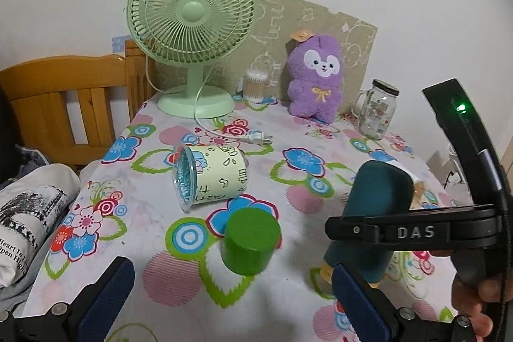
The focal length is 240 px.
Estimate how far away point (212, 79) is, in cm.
57.0
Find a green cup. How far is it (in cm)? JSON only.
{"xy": [250, 240], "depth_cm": 20.1}
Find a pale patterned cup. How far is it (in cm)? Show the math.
Location: (210, 180)
Edge pixels: (210, 145), (210, 202)
Span in pixels = 202 - 145 = 57 px
Actual span ≈ 6.3 cm
Distance = focal length · actual span / span in pixels = 240 · 6.3 / 57 = 26.5 cm
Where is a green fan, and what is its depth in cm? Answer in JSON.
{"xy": [193, 36], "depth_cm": 32.1}
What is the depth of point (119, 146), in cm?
36.3
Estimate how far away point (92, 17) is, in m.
0.42
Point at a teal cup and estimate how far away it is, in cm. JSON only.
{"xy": [372, 207], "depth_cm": 16.8}
